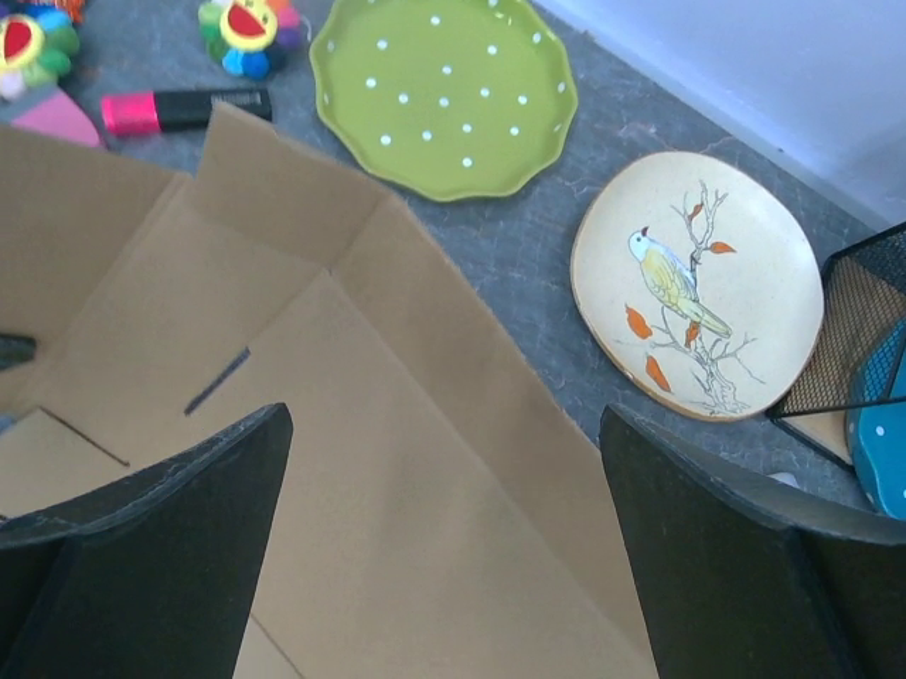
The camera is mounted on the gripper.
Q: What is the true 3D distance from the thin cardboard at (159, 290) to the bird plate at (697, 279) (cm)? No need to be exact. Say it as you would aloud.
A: Thirty-six centimetres.
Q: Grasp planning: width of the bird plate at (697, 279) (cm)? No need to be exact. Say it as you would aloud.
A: Nineteen centimetres.
